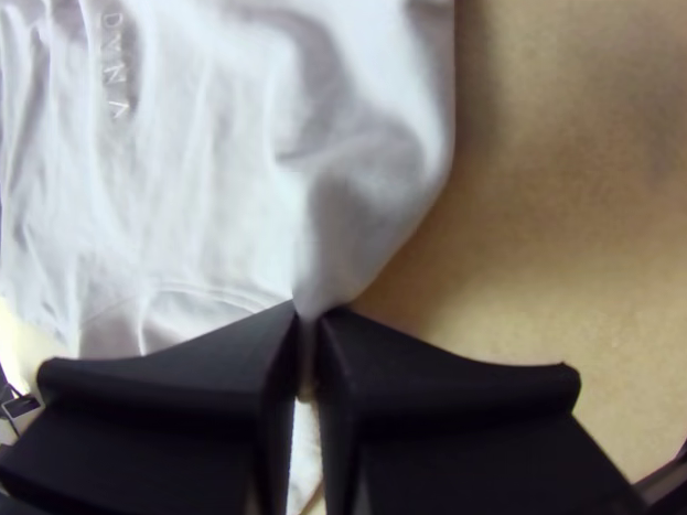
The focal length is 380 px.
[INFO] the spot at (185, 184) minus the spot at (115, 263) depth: -0.036 m
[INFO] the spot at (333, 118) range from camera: 0.102 m
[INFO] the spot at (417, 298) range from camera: 0.111 m
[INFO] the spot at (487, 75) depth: 0.086 m
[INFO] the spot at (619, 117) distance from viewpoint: 0.074 m
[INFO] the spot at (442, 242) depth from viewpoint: 0.104 m
